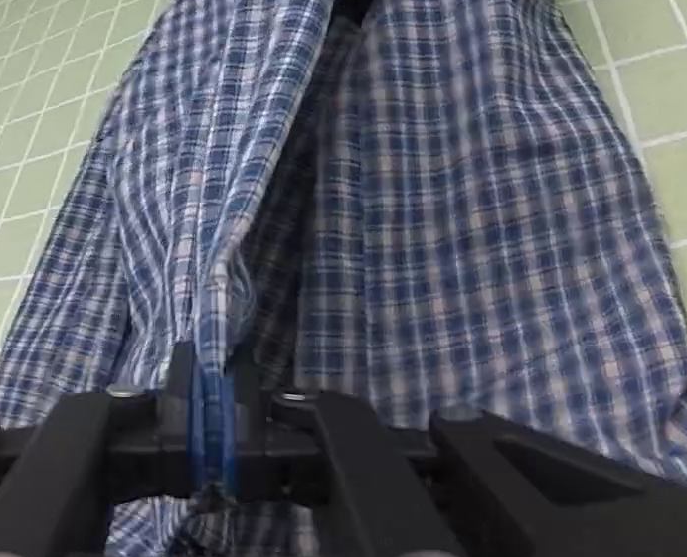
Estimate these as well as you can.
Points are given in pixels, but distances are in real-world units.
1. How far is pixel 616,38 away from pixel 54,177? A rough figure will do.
13 inches
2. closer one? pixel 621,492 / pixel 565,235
Pixel 621,492
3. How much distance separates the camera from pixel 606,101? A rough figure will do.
12 inches
